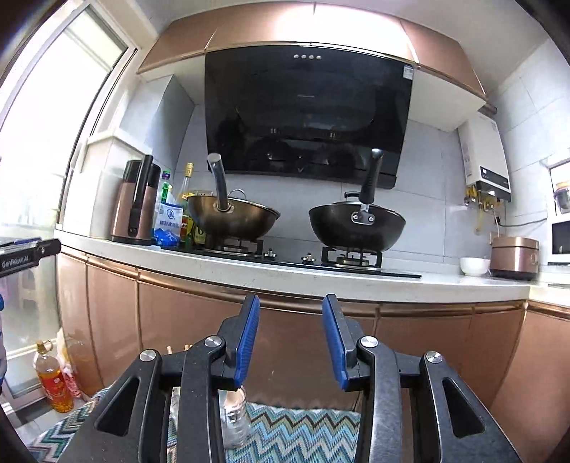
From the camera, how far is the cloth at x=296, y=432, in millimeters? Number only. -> 304
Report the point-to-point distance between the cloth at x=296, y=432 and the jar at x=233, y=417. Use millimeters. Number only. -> 153
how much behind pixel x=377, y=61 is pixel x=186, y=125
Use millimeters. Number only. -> 460
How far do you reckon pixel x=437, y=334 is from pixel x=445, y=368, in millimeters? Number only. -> 479
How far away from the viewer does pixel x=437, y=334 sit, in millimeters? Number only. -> 385
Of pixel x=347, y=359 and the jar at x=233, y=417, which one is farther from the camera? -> jar at x=233, y=417
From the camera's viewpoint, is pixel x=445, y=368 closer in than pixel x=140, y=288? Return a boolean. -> true
